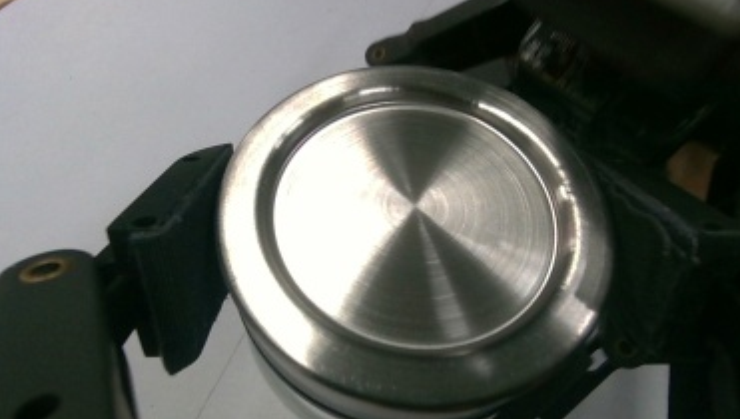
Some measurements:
### Give me the depth of the point at (627, 350). (Unit: cm) Roughly is fine.
8 cm

### Find the real distance, not the image one, between the point at (711, 294) and the polished metal lid at (411, 238). (Unit: cm) Roughly is fine. Write can't see it for anything that's not in the picture.
5 cm

### depth from camera for the point at (94, 298)
(Unit: cm) Roughly is fine.
6 cm

